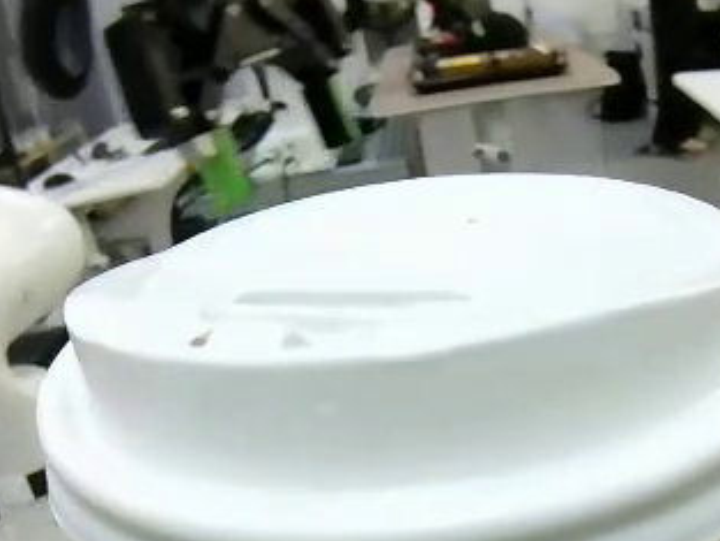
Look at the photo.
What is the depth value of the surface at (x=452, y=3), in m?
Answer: 2.11
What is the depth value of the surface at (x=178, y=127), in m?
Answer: 0.38
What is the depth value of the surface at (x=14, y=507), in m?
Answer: 0.69
